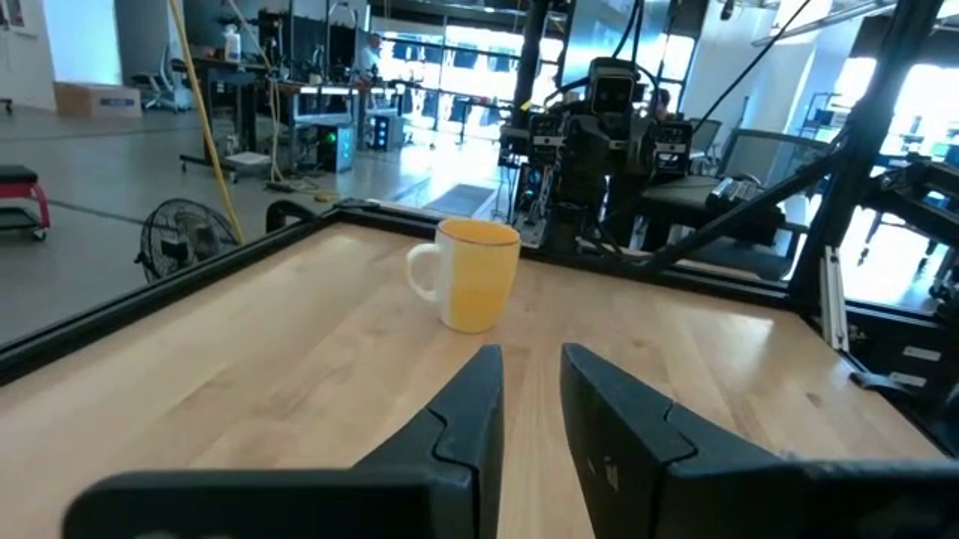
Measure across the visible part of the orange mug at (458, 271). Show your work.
True span ≈ 11.5 cm
Edges: (446, 323), (472, 220)
Apparent span = sqrt((472 - 446)^2 + (323 - 220)^2) = 106 px
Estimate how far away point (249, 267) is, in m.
0.58
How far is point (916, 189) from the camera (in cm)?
67.8
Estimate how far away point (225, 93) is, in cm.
477.1
